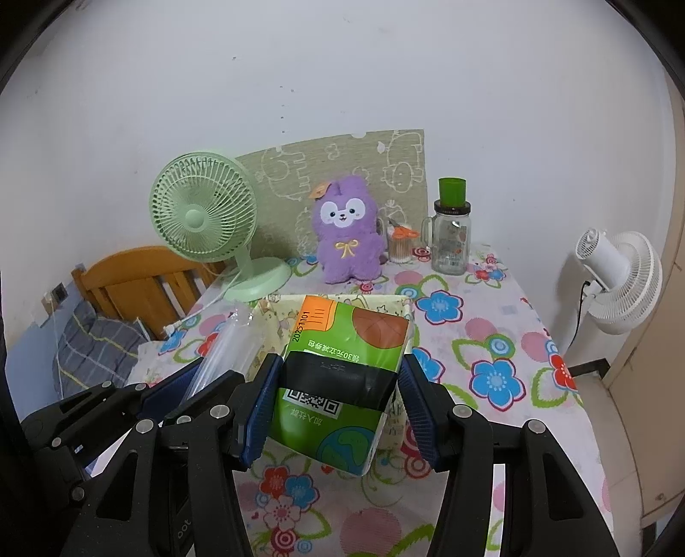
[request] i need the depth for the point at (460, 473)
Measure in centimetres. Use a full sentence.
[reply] Along the camera's viewing axis, the point at (460, 473) is 5.0 cm out.
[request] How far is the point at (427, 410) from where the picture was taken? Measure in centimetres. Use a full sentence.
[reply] From the look of it, the point at (427, 410) is 7.7 cm from the camera.
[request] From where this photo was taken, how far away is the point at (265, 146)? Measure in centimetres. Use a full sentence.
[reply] The picture puts the point at (265, 146) at a depth of 51.7 cm.
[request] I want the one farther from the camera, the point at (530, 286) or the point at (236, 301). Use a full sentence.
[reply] Depth comparison of the point at (530, 286) and the point at (236, 301): the farther is the point at (530, 286).
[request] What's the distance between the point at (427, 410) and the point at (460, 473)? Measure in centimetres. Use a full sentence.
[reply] The distance of the point at (427, 410) from the point at (460, 473) is about 2.8 cm.
